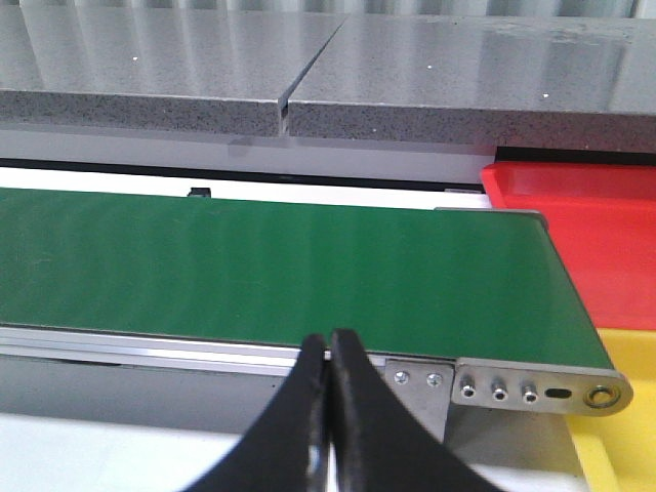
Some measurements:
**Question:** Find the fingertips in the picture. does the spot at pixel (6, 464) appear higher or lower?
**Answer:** lower

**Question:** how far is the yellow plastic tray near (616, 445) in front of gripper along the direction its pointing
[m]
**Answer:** approx. 0.130 meters

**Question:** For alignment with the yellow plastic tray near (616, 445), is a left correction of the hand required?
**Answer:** no

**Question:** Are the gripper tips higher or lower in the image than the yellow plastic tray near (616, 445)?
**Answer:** higher

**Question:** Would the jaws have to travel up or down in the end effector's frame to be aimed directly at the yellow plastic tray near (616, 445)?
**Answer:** down

